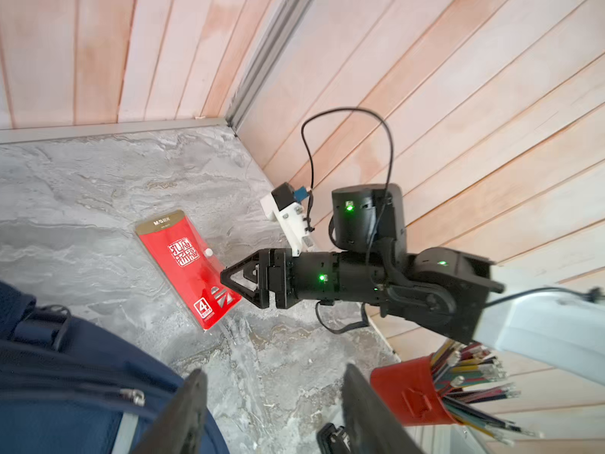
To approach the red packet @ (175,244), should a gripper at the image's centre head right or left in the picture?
left
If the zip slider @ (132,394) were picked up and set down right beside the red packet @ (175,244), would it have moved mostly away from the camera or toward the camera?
away from the camera
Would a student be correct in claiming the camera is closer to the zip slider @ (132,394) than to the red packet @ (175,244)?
yes
